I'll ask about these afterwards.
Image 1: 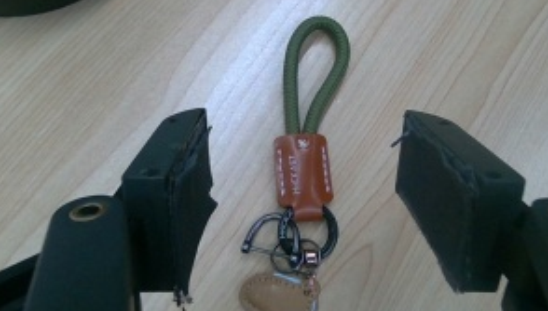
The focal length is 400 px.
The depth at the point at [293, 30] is 21.3 centimetres.
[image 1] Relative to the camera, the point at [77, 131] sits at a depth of 19.6 centimetres.
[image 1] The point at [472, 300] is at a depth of 18.7 centimetres.
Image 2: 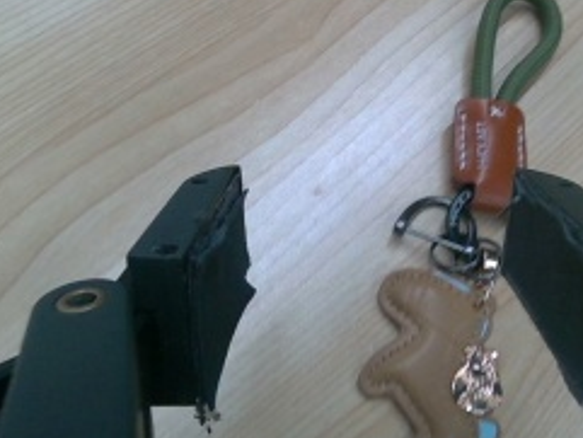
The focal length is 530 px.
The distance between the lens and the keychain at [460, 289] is 15.7 centimetres.
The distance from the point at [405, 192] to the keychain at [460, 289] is 3.7 centimetres.
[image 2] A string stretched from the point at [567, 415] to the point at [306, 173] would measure 11.0 centimetres.
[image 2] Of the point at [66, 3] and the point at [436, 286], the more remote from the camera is the point at [66, 3].
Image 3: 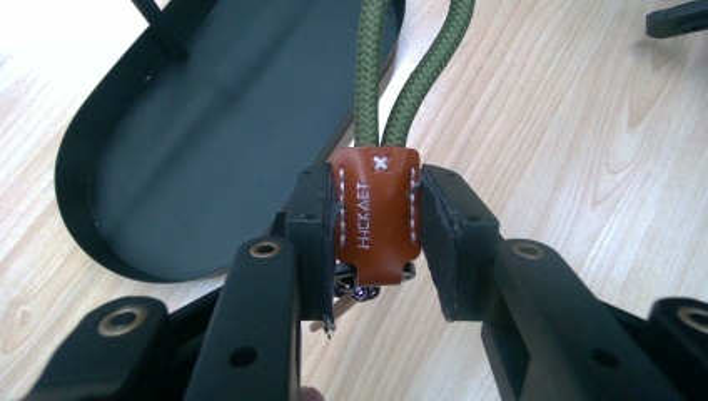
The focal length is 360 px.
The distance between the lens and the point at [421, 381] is 23.8 centimetres.
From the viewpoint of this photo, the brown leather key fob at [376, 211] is 9.1 centimetres away.
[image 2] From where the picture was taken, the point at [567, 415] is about 14.8 centimetres away.
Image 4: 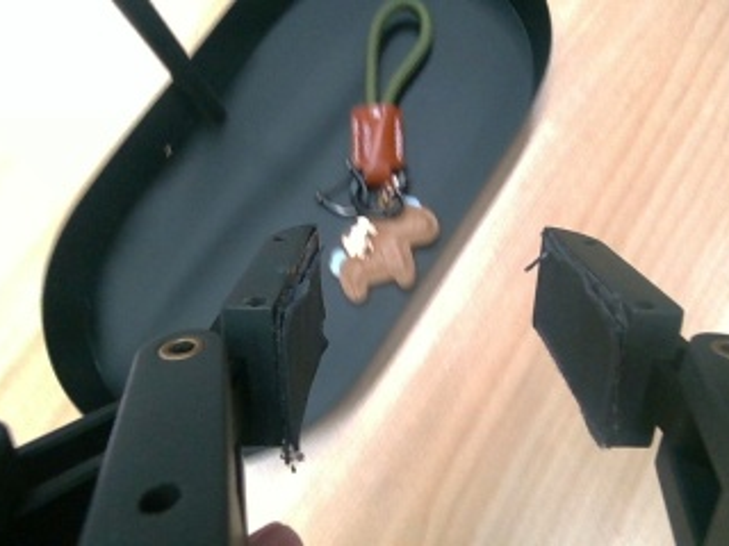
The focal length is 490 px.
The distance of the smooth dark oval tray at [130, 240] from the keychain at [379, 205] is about 13.1 centimetres.
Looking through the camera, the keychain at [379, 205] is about 25.1 centimetres away.
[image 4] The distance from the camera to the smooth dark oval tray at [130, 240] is 26.4 centimetres.
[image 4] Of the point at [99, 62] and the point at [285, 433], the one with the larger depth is the point at [99, 62].
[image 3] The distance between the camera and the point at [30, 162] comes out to 26.6 centimetres.
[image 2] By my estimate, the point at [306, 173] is 17.5 centimetres from the camera.
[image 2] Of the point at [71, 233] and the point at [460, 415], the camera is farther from the point at [71, 233].
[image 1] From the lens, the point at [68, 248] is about 6.6 centimetres away.
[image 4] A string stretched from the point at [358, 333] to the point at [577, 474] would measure 12.0 centimetres.
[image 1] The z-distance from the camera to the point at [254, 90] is 20.5 centimetres.
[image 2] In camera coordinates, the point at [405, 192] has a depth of 17.4 centimetres.
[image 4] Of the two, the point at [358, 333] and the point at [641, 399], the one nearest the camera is the point at [641, 399].
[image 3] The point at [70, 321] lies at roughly 24.3 centimetres from the camera.
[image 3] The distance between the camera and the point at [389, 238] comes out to 9.2 centimetres.
